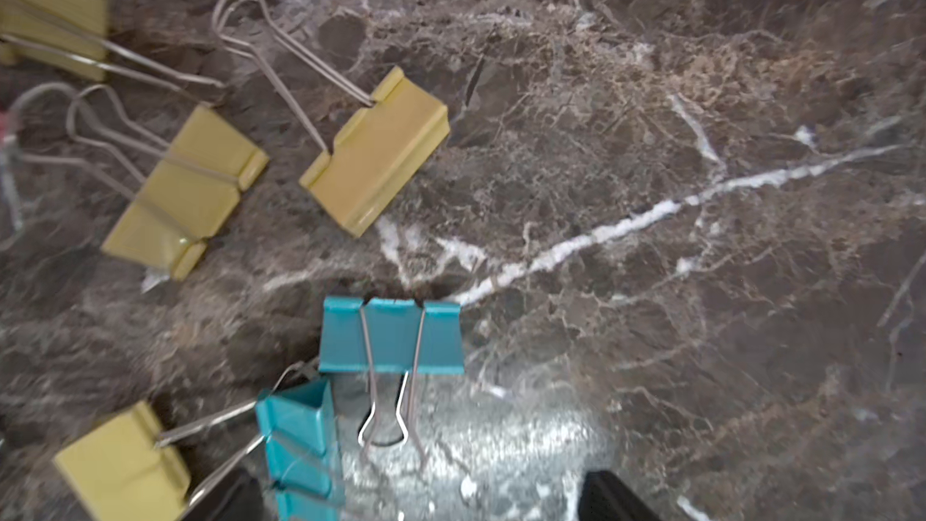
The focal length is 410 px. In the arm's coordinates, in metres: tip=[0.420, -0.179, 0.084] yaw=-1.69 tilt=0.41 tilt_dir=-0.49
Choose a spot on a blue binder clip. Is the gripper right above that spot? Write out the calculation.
Blue binder clip: at (379, 335)
Where the gripper would land: (393, 377)
Gap right in the picture ≈ -0.005 m
Gap up in the picture ≈ 0.020 m
Picture right, in the arm's axes = (cos(yaw), sin(yaw)) = (cos(-1.69), sin(-1.69)) = (-0.119, -0.993)
Picture up, in the arm's axes = (-sin(yaw), cos(yaw)) = (0.993, -0.119)
Move = gap right · picture right + gap up · picture up = -0.005 · (-0.119, -0.993) + 0.020 · (0.993, -0.119) = (0.020, 0.003) m
New position = tip + move = (0.420, -0.179) + (0.020, 0.003) = (0.440, -0.176) m
Length of the move = √(0.020² + 0.003²) = 0.02022 m
Lined up (within 0.02 m)? 0.02022 ≥ 0.02, so no
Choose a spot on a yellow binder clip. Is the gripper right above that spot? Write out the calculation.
Yellow binder clip: at (394, 131)
Where the gripper would land: (393, 377)
Gap right in the picture ≈ 0.000 m
Gap up in the picture ≈ 0.087 m
Picture right, in the arm's axes = (cos(yaw), sin(yaw)) = (cos(-1.69), sin(-1.69)) = (-0.119, -0.993)
Picture up, in the arm's axes = (-sin(yaw), cos(yaw)) = (0.993, -0.119)
Move = gap right · picture right + gap up · picture up = 0.000 · (-0.119, -0.993) + 0.087 · (0.993, -0.119) = (0.086, -0.010) m
New position = tip + move = (0.420, -0.179) + (0.086, -0.010) = (0.506, -0.189) m
Length of the move = √(0.086² + (-0.010)²) = 0.087 m
Lined up (within 0.02 m)? 0.087 ≥ 0.02, so no
